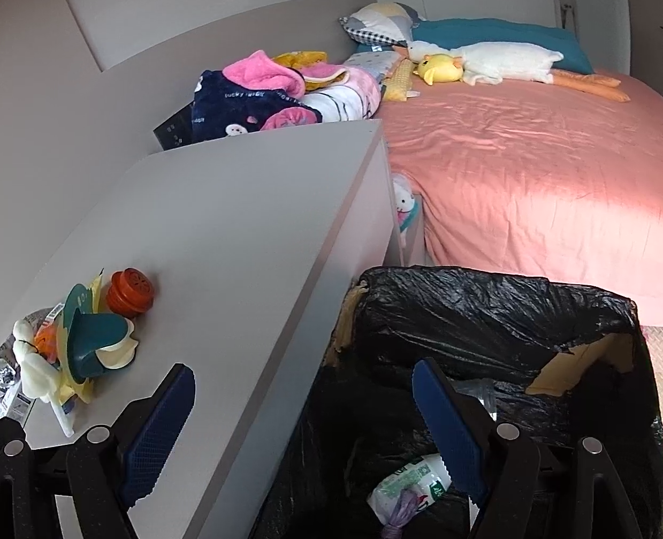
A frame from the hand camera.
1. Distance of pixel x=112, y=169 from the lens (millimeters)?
515
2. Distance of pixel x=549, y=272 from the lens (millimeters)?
763
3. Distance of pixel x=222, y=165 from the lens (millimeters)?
421
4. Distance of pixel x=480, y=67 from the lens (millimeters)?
1139
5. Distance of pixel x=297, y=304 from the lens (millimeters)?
232
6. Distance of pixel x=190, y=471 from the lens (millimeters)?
156
